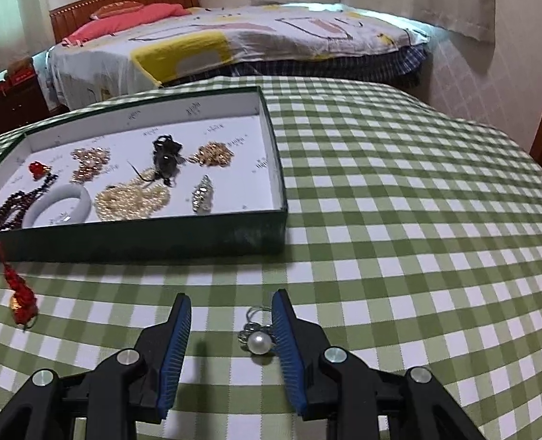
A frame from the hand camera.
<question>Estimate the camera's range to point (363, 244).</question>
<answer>0.18 meters</answer>
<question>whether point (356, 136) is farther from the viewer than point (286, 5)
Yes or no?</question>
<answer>No</answer>
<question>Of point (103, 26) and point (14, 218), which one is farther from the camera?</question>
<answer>Point (103, 26)</answer>
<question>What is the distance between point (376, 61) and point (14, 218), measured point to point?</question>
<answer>1.17 meters</answer>
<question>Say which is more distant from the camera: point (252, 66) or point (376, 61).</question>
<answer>Point (376, 61)</answer>
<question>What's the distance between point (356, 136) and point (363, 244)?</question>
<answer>0.15 meters</answer>
